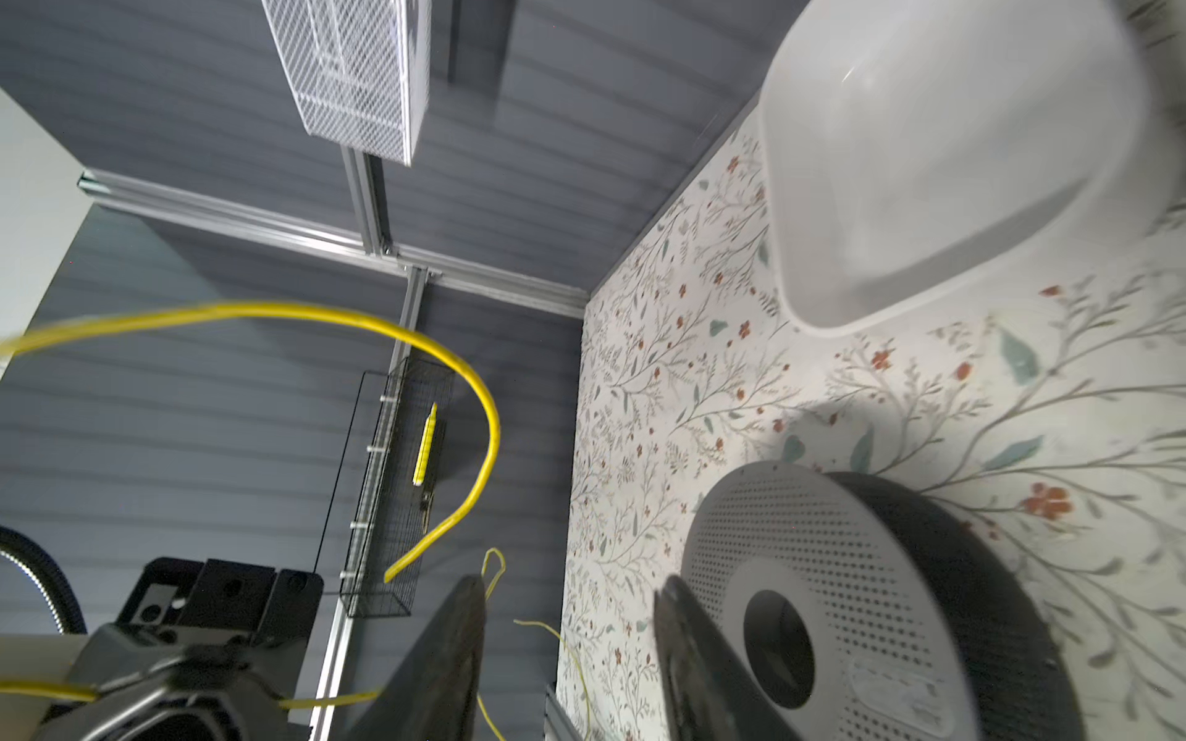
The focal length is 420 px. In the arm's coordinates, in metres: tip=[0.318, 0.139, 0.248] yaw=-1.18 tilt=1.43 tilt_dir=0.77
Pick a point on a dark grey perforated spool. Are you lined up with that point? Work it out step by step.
Dark grey perforated spool: at (916, 613)
Going straight down, the gripper lands at: (1151, 647)
Error right in the image ~ -0.037 m
Error up in the image ~ 0.012 m
Image right, in the arm's axes = (cos(yaw), sin(yaw)) = (cos(-1.18), sin(-1.18)) = (0.381, -0.925)
Image up, in the arm's axes = (-sin(yaw), cos(yaw)) = (0.925, 0.381)
Move = error right * image right + error up * image up = -0.037 * (0.381, -0.925) + 0.012 * (0.925, 0.381) = (-0.003, 0.039) m
Target = tip + move = (0.318, 0.139) + (-0.003, 0.039) = (0.315, 0.178) m
Length of the move = sqrt((-0.003)**2 + 0.039**2) = 0.039 m
Lined up (within 0.02 m)? 0.039 >= 0.02, so no
